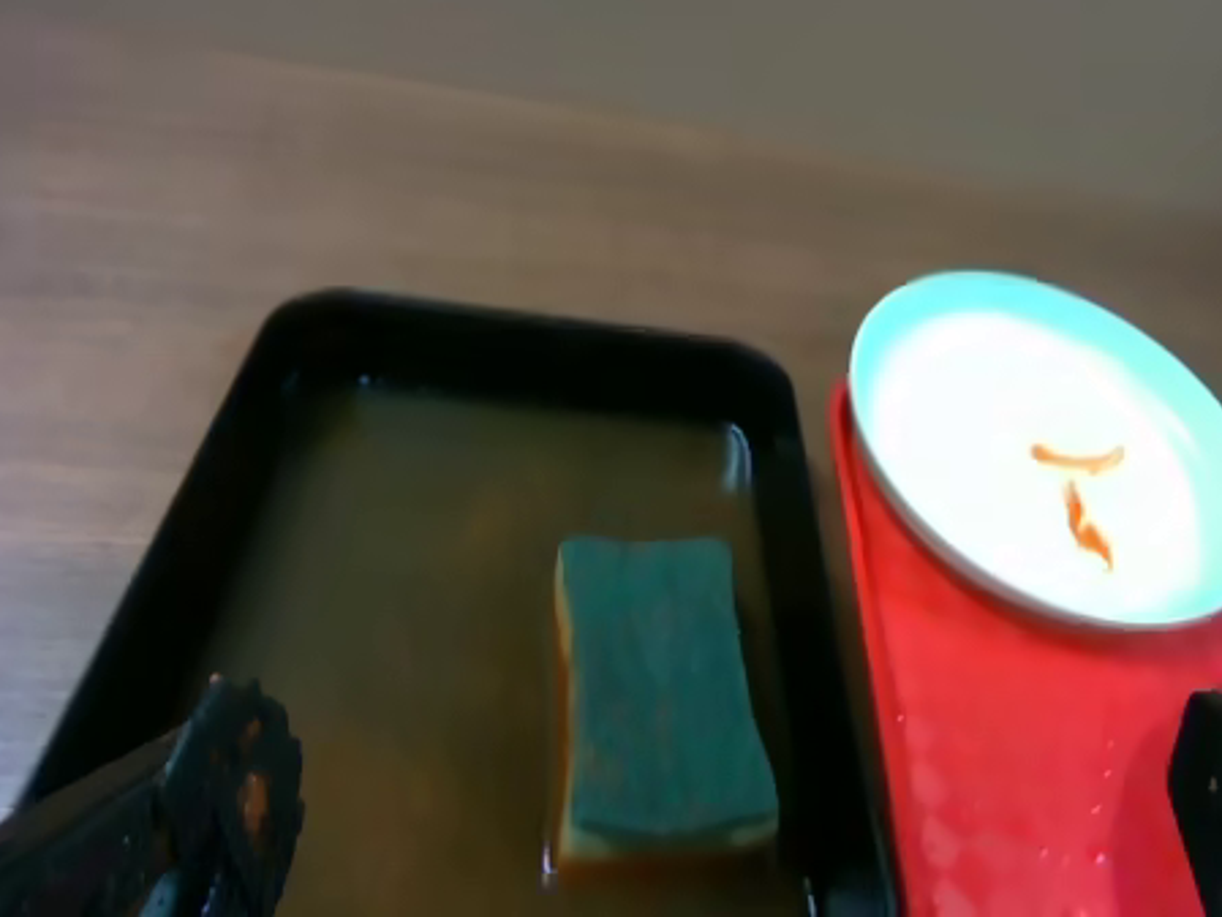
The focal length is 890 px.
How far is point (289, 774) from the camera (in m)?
0.096
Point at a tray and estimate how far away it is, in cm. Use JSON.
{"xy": [439, 436], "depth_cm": 32.3}
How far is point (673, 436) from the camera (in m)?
0.351
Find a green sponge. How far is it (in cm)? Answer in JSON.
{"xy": [668, 776], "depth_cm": 22.2}
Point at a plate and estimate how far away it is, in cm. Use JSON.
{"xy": [1013, 382], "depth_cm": 40.4}
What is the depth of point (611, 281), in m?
0.425
